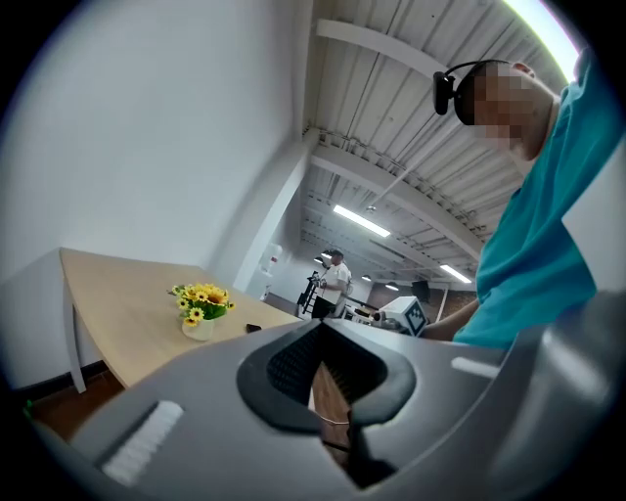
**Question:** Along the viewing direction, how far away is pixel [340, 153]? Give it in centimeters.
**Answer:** 194.1 centimeters

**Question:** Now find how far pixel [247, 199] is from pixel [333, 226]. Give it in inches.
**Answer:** 135.2 inches

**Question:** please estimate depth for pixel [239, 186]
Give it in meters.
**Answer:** 1.161 meters

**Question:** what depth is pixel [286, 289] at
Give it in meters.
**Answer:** 4.410 meters

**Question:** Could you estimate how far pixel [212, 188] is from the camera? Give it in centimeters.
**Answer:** 87.5 centimeters

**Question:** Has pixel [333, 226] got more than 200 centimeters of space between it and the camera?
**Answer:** yes

